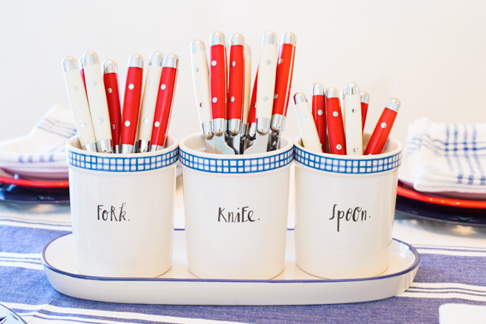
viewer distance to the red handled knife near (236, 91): 665 millimeters
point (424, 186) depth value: 830 millimeters
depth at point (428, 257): 767 millimeters
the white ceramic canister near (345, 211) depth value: 670 millimeters
